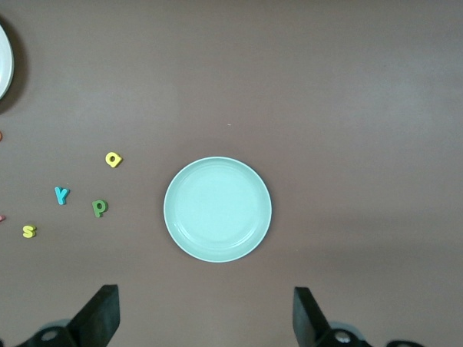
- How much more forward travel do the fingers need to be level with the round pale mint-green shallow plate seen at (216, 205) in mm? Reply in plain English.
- Roughly 403mm.
